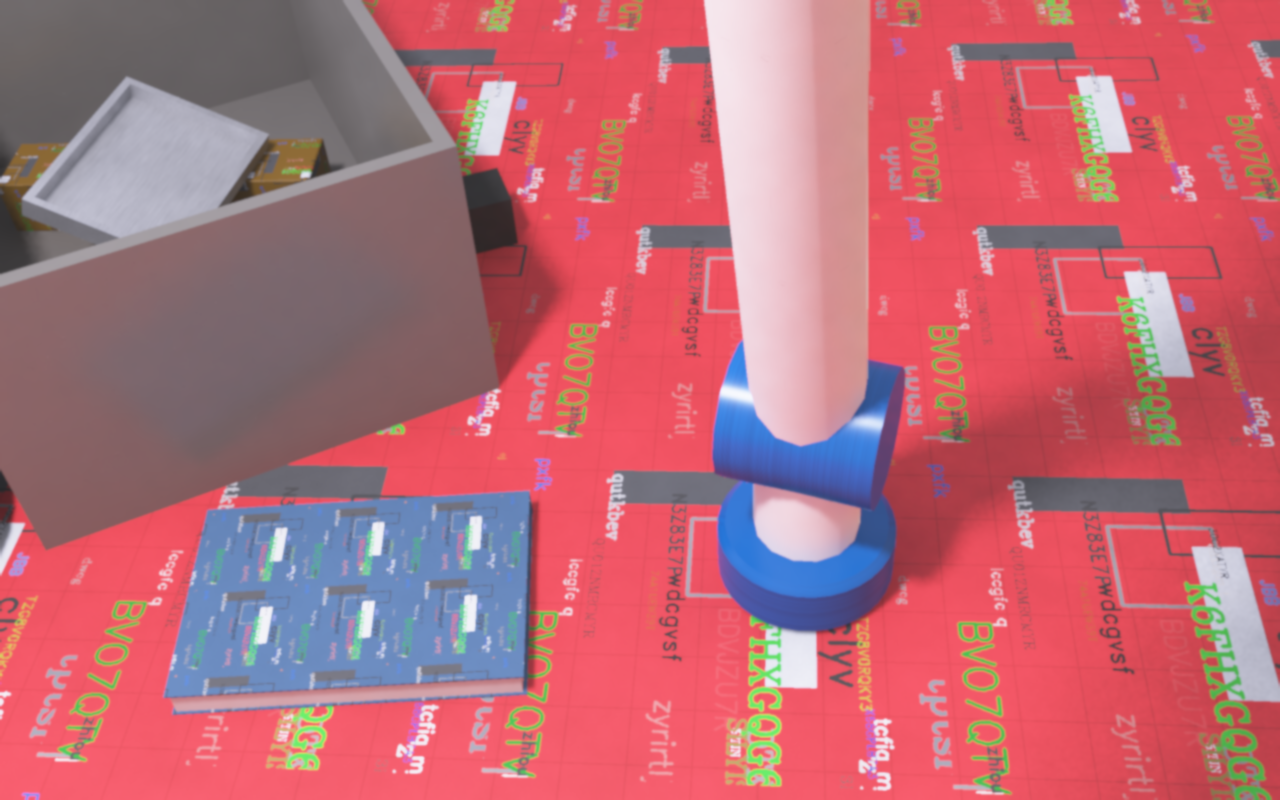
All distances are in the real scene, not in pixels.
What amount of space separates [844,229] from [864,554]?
22.5cm

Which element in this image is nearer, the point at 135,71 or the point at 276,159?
the point at 276,159

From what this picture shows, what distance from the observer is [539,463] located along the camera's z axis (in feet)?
2.622

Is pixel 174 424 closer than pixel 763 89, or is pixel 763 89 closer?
pixel 763 89

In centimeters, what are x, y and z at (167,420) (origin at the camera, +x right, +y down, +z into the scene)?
(-24.5, 1.1, 75.4)

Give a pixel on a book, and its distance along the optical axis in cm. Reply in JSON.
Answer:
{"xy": [356, 604], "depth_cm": 71.9}

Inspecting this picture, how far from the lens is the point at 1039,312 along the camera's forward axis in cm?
86.1

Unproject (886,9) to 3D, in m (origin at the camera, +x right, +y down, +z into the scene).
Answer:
(0.188, -0.298, 1.109)

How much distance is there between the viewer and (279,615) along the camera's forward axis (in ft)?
2.351

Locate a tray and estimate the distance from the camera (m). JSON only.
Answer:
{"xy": [143, 166], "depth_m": 0.908}

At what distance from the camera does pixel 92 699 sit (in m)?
0.707

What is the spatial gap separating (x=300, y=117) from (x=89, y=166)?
189mm

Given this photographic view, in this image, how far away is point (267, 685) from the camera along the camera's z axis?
0.688m

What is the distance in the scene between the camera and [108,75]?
1.013 meters

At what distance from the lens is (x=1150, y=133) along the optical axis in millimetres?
979

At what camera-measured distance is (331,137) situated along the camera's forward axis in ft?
3.367

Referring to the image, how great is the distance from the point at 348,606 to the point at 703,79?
0.512m

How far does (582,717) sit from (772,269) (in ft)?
0.845

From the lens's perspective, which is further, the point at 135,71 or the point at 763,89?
the point at 135,71
